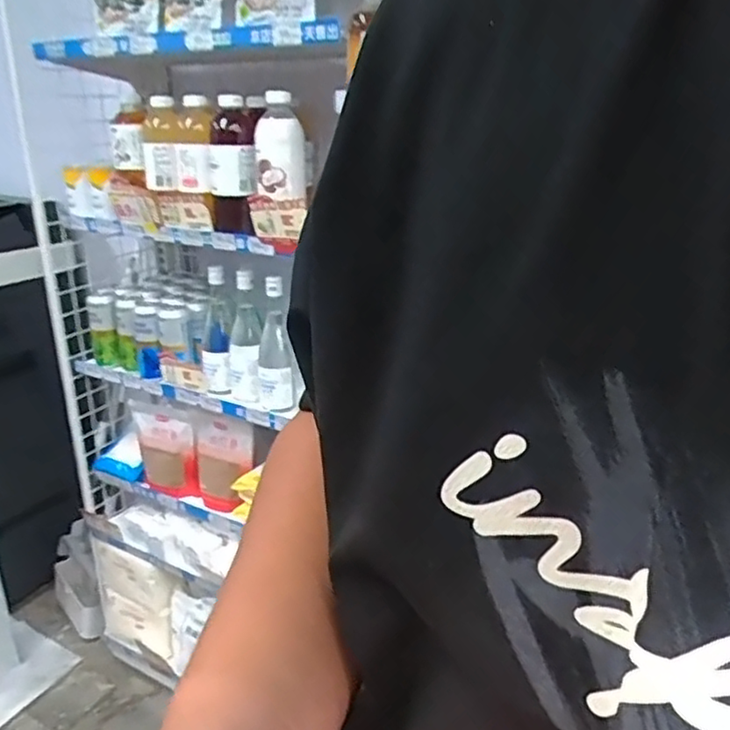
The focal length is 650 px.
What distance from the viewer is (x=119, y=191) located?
1248mm

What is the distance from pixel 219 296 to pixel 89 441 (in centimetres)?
58.1

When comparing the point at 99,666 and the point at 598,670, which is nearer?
the point at 598,670

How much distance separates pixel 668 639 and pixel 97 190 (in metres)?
1.334

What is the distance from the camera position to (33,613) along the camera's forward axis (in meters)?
1.967

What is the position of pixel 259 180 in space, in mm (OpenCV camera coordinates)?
(-179, -312, 1104)

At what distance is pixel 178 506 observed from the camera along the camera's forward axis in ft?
4.821

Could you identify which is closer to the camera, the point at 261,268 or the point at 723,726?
the point at 723,726

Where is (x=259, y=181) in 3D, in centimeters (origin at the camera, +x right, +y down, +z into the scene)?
(-17.8, -31.0, 110.1)

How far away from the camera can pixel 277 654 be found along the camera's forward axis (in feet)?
0.809

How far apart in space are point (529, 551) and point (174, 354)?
3.946ft

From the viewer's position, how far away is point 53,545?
2030mm

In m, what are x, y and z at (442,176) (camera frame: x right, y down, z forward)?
(0.029, -0.069, 0.240)

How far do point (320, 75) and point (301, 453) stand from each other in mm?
1103

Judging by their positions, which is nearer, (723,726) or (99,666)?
(723,726)

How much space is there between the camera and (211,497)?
140.2cm

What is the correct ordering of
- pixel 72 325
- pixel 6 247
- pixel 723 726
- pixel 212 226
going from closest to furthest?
pixel 723 726, pixel 212 226, pixel 72 325, pixel 6 247

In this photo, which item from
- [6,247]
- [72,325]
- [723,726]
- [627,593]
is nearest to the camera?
[723,726]

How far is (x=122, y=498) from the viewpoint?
1.717 metres

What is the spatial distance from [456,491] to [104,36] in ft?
4.357

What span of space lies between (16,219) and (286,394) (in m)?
1.082

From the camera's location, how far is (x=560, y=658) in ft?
0.685

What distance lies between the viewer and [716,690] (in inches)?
6.33
